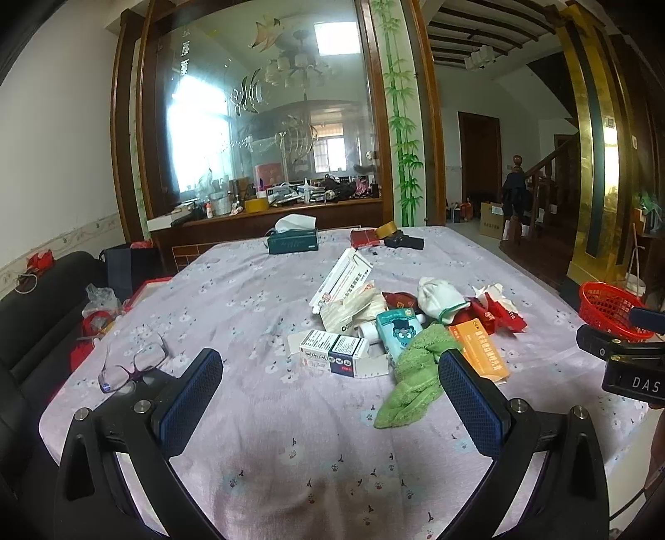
ok so point (441, 136) and point (473, 224), which one is further away from the camera in this shot
Answer: point (473, 224)
ok so point (249, 184) and point (499, 144), which one is further away from the camera in this shot
Answer: point (499, 144)
ok so point (293, 364) and point (350, 207), which one is further away from the camera in this shot
Answer: point (350, 207)
So how far away from us is point (229, 108) in this picture in centimeters? Leave out the unit.
Answer: 103.7
Give me the direct distance from point (249, 184) to point (473, 224). (Unit: centimeters) Leave out the unit.
Answer: 393.4
I want to know how far point (293, 364) is from point (229, 108). (Unit: centimeters) Leave out the unit.
Answer: 131.1
